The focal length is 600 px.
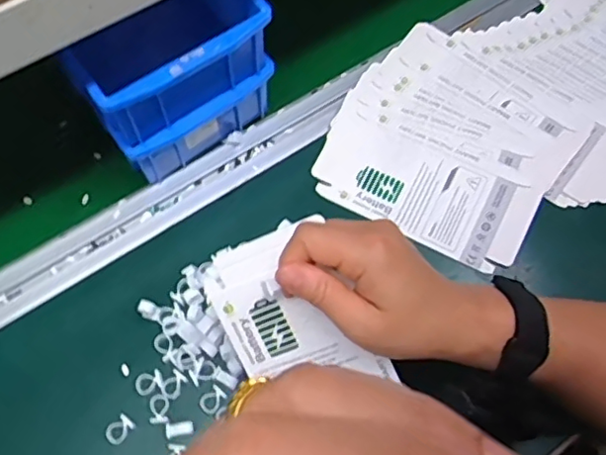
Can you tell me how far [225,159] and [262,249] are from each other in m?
0.16

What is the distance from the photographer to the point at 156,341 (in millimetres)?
428

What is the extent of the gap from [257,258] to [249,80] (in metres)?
0.16

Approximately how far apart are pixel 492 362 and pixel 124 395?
24.7 cm

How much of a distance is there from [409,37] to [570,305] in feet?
0.90

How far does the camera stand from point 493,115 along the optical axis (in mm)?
502

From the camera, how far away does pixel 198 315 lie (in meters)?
0.43

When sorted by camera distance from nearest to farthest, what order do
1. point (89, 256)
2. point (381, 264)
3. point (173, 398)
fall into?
point (381, 264) < point (173, 398) < point (89, 256)

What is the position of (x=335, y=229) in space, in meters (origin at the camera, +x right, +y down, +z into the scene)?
(0.018, 0.001, 0.338)

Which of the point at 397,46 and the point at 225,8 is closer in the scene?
the point at 225,8

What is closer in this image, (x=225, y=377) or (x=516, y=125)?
(x=225, y=377)

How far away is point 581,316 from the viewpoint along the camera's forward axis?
14.78 inches

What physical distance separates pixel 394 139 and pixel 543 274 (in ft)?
0.52

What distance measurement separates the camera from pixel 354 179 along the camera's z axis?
1.596ft

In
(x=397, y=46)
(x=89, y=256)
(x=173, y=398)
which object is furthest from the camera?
(x=397, y=46)

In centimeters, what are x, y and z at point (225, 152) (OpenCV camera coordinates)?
(-6.6, -6.4, 50.8)

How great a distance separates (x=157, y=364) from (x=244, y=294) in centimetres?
9.9

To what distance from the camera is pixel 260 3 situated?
0.41 m

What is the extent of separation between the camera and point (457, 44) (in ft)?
1.73

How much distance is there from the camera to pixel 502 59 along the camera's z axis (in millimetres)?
522

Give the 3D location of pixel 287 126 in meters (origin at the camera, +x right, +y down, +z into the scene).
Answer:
(-0.014, -0.089, 0.523)

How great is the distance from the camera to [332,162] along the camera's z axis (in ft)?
1.61

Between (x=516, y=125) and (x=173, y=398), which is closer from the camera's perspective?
(x=173, y=398)
